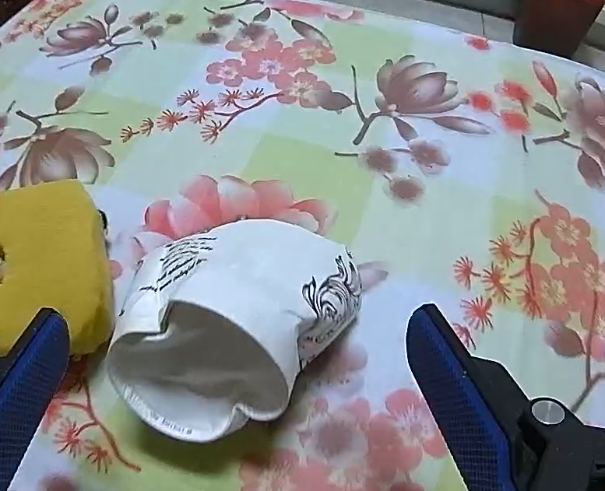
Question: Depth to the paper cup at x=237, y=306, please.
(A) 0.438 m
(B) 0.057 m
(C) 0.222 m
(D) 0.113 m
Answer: (D) 0.113 m

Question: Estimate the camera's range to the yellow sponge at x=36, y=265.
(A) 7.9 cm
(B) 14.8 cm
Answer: (B) 14.8 cm

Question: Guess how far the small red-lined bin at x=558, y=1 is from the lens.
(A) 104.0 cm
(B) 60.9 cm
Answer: (A) 104.0 cm

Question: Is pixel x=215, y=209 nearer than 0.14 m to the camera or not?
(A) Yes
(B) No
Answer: (B) No

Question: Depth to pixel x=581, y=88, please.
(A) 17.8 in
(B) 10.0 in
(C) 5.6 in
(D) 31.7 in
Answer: (B) 10.0 in

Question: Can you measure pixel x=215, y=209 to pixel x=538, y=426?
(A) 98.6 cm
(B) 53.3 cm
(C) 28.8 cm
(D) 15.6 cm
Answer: (D) 15.6 cm

